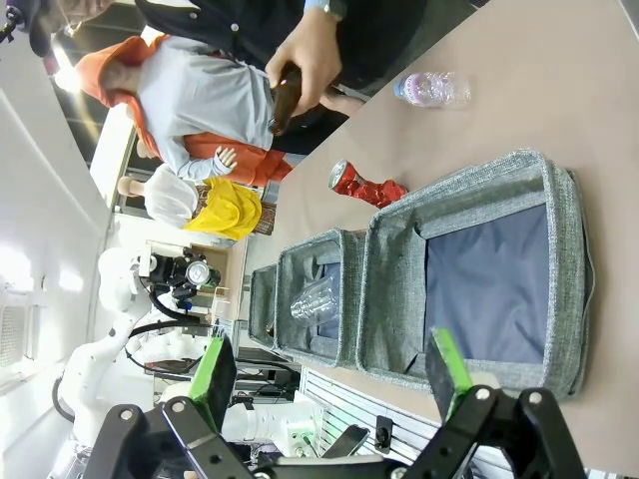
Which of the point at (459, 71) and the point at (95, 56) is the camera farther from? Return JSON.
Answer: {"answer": "point at (95, 56)"}
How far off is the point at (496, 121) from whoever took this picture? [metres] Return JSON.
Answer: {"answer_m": 0.399}
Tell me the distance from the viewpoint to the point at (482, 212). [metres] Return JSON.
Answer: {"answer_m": 0.393}
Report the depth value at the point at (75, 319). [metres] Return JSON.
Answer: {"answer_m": 3.847}
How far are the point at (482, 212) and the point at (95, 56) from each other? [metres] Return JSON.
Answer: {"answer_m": 1.276}
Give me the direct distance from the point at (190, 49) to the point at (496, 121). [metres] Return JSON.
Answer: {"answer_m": 1.114}
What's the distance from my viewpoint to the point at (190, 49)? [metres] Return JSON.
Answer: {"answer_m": 1.093}
